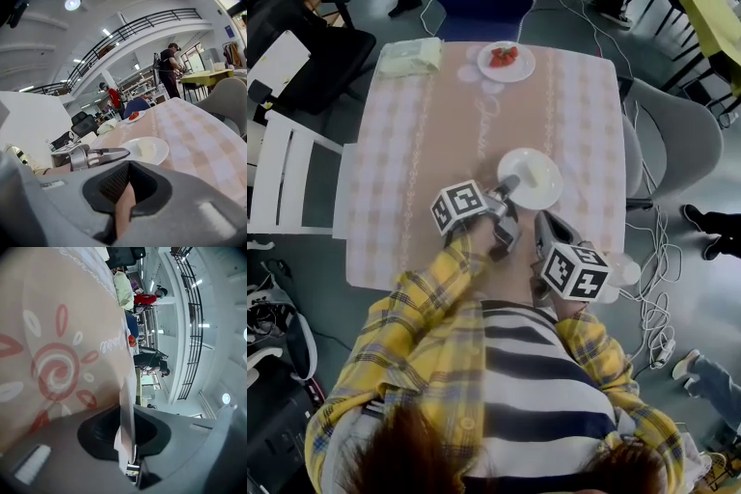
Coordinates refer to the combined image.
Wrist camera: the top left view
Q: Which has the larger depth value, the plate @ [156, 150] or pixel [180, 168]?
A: the plate @ [156, 150]
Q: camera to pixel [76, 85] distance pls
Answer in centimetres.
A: 311.5 cm
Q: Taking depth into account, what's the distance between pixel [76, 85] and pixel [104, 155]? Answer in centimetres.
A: 425.6 cm
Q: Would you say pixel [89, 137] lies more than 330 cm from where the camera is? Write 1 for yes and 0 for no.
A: 0
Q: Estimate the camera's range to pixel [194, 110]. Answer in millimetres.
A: 209 mm
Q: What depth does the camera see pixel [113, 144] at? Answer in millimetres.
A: 346 mm
